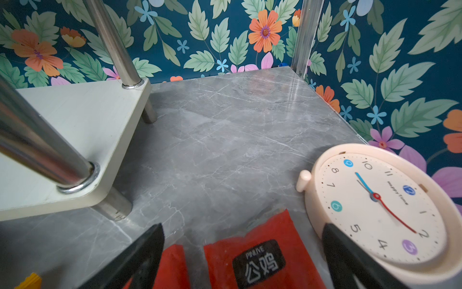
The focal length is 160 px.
[request] How much must you move, and which ways, to put your fingers on the red short-pasta bag at (265, 260)? Tell me briefly.
[reply] Travel 0.8 inches to the right, 2.1 inches down and 0.5 inches forward.
[request] Moving forward 1.2 inches along where it's aimed, does the hand stay short of the cream alarm clock at (369, 193)?
[reply] yep
[request] What is the lateral distance, with direction, from the gripper tips to the cream alarm clock at (369, 193)? Tell me briefly.
[reply] Roughly 5.1 inches to the right for the cream alarm clock at (369, 193).
